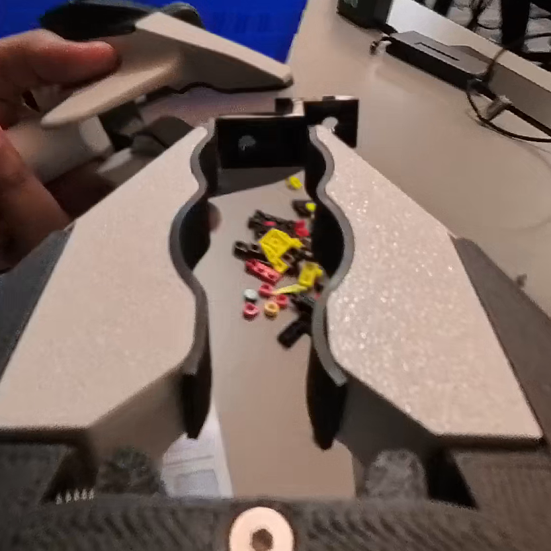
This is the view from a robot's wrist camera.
**Question:** Calculate the distance from the grey table at (489, 200) to point (176, 301).
[A] 0.41 meters [B] 0.96 meters [C] 0.63 meters [D] 0.27 meters
**Answer:** A

**Question:** Which is further into the scene, point (481, 207) or point (239, 122)?
[A] point (481, 207) [B] point (239, 122)
**Answer:** A

**Question:** Please tell me the depth of point (405, 79) as seen from the camera.
[A] 1.05 meters [B] 0.60 meters
**Answer:** B

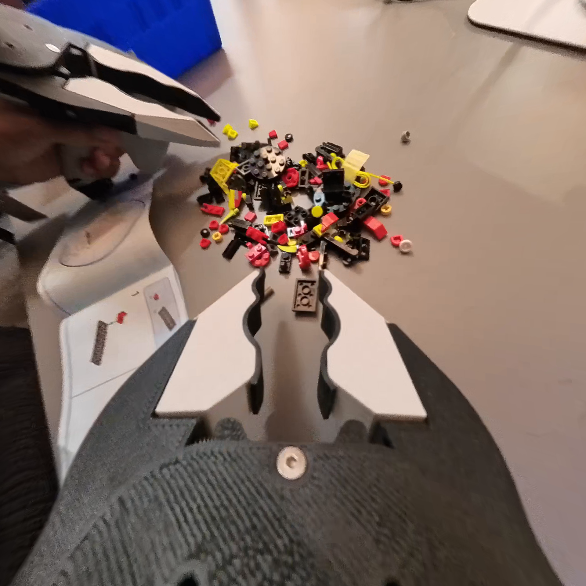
**Question:** Calculate the distance from point (422, 209) to the black plate at (305, 295).
[A] 0.07 meters [B] 0.11 meters
**Answer:** B

**Question:** Which is further into the scene, point (142, 386) or point (422, 209)?
[A] point (422, 209) [B] point (142, 386)
**Answer:** A

**Question:** Please tell me the depth of the black plate at (305, 295) as seen from the camera.
[A] 0.10 meters [B] 0.27 meters [C] 0.17 meters
**Answer:** C

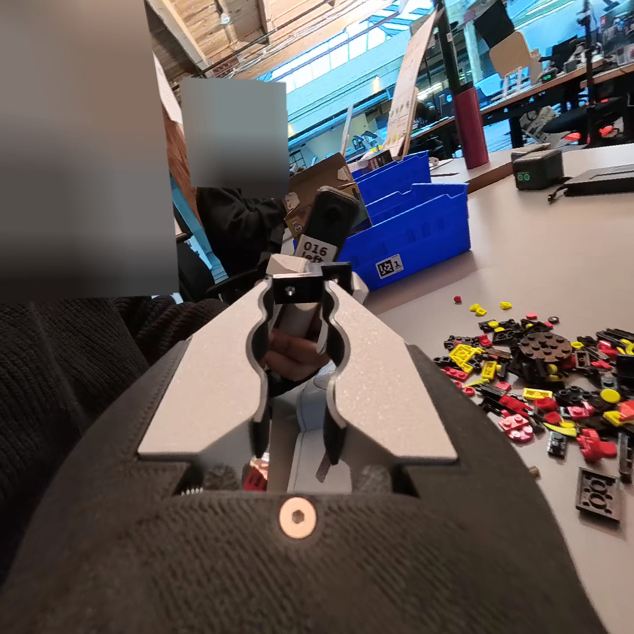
**Question:** Calculate the distance from the worktop at (524, 280) to point (598, 489).
[A] 0.26 meters [B] 0.54 meters [C] 1.14 meters [D] 2.40 meters
**Answer:** A

**Question:** Which is further into the scene, the worktop at (524, 280) or point (437, 117)?
[A] the worktop at (524, 280) [B] point (437, 117)
**Answer:** B

**Question:** Please tell me the depth of point (53, 381) as seen from the camera.
[A] 0.21 meters [B] 0.32 meters [C] 0.75 meters [D] 0.49 meters
**Answer:** A

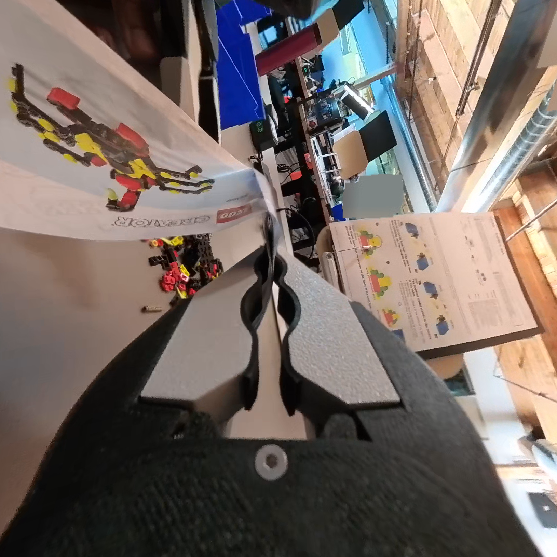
**Question:** Calculate the distance from the instruction booklet at (86, 157) to the printed instruction board at (434, 281).
[A] 1.12 meters [B] 0.61 meters
**Answer:** B

**Question:** Which is further into the scene, the printed instruction board at (434, 281) or point (286, 377)?
[A] the printed instruction board at (434, 281) [B] point (286, 377)
**Answer:** A

**Question:** Please tell me the depth of the instruction booklet at (86, 157) as seen from the camera.
[A] 0.06 meters [B] 0.11 meters [C] 0.03 meters
**Answer:** B

